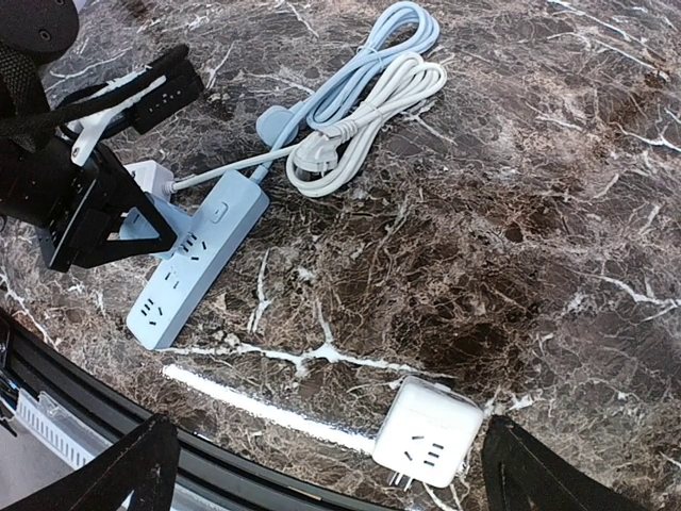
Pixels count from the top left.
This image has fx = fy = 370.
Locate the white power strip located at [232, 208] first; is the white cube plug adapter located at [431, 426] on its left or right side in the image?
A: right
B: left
A
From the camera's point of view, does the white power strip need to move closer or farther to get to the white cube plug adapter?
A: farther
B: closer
B
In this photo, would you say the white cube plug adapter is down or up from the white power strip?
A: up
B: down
B
